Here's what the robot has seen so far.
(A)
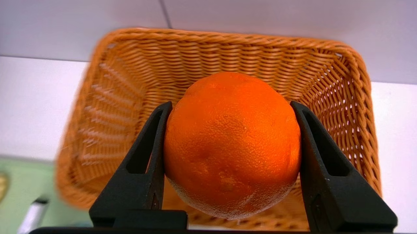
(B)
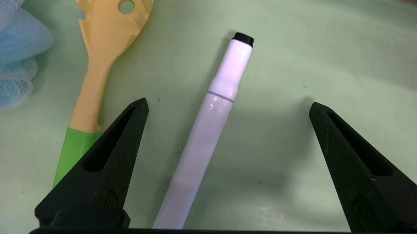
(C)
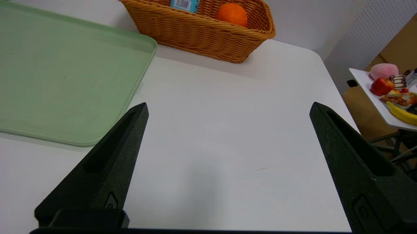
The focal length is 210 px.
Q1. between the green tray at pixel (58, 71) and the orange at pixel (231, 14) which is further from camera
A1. I think the orange.

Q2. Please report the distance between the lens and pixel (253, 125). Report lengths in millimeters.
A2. 342 mm or so.

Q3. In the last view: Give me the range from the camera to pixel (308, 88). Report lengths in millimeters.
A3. It's 458 mm away.

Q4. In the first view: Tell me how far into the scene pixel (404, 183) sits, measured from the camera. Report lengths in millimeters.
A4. I'd estimate 269 mm.

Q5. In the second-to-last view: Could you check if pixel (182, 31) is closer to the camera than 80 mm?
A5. nope

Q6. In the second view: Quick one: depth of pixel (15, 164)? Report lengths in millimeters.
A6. 118 mm from the camera.

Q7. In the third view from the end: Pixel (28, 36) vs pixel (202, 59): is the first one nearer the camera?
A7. nope

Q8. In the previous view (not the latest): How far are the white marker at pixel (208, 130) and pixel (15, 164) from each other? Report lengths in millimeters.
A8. Around 110 mm, point to point.

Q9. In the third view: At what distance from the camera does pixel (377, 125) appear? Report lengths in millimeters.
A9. Close to 1787 mm.

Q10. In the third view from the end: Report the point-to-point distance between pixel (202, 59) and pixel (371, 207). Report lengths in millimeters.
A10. About 234 mm.

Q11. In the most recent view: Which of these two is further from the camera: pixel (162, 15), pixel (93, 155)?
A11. pixel (162, 15)

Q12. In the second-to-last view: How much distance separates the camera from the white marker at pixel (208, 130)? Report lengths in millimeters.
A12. Close to 119 mm.

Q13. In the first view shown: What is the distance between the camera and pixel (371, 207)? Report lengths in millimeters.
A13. 70 mm from the camera.

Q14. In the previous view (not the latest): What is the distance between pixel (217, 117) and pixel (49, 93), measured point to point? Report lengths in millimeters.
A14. It's about 98 mm.

